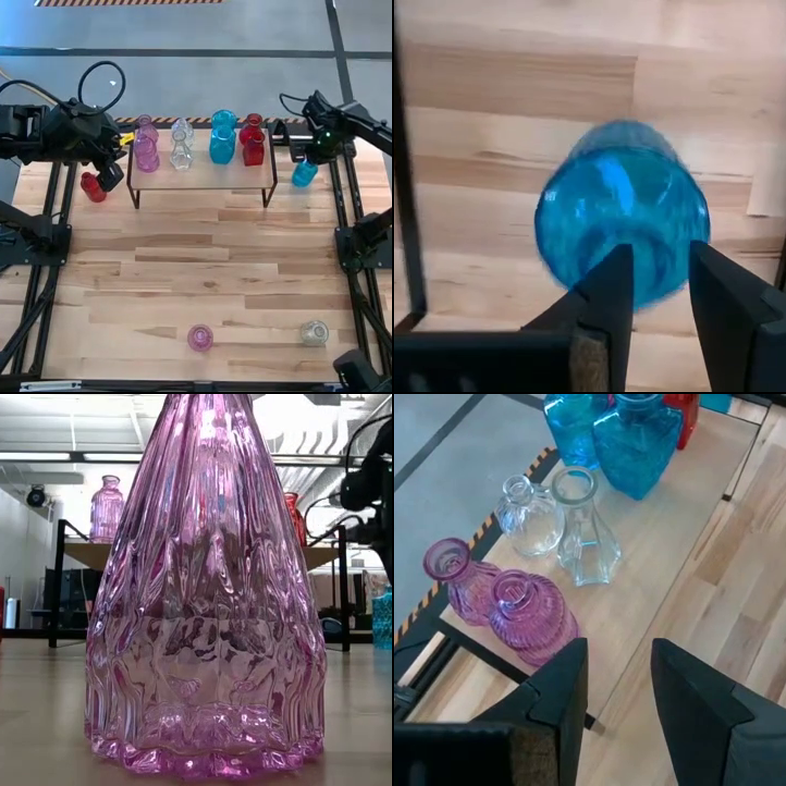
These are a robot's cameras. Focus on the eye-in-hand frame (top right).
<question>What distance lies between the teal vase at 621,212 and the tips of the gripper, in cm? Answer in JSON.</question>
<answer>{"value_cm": 1.9}</answer>
